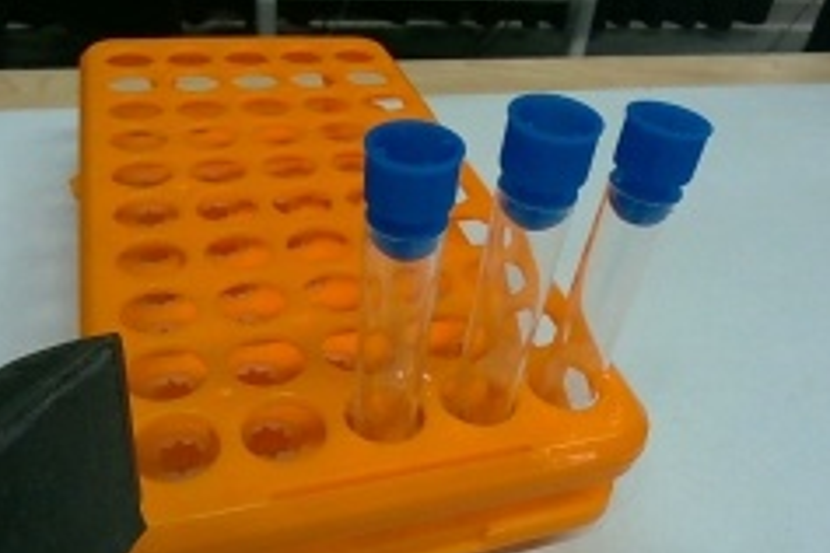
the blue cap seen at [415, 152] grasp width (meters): 0.014
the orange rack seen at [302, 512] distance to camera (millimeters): 153
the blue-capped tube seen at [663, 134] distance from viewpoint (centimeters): 13.5
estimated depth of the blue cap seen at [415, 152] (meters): 0.126
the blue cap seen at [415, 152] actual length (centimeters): 2.3
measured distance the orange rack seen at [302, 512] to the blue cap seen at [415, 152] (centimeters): 7.5
